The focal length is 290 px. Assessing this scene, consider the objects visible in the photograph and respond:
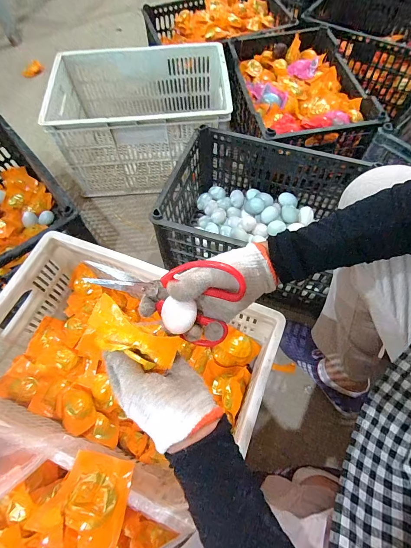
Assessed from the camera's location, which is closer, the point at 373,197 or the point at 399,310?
the point at 373,197

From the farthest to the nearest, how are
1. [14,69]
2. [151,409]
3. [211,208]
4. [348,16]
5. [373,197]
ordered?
[14,69]
[348,16]
[211,208]
[373,197]
[151,409]

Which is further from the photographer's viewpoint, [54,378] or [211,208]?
[211,208]

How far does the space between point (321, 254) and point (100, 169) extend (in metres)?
0.729

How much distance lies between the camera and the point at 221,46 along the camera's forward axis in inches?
32.47

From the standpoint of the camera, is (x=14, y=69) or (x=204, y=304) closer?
(x=204, y=304)

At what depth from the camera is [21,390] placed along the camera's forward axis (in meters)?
0.557

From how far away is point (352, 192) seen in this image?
388mm

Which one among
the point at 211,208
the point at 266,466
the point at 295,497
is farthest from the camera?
the point at 211,208

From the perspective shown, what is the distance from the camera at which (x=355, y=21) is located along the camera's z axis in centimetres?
111.9

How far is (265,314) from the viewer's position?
0.477 meters

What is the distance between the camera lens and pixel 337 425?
0.621 metres

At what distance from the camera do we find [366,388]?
547mm

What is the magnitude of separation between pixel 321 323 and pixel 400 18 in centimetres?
122.5

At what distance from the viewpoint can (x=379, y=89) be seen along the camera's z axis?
3.143 ft

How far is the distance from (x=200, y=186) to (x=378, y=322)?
606mm

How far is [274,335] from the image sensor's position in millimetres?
454

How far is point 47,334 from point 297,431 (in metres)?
0.563

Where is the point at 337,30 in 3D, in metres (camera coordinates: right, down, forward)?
(0.397, -0.735, 0.889)

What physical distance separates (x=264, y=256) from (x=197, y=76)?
2.715 ft

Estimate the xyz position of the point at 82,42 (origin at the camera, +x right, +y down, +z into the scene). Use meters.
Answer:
(-0.585, -1.104, 1.403)

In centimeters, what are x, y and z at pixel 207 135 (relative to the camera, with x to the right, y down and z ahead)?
(0.6, -34.3, 73.2)

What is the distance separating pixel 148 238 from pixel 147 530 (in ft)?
2.140
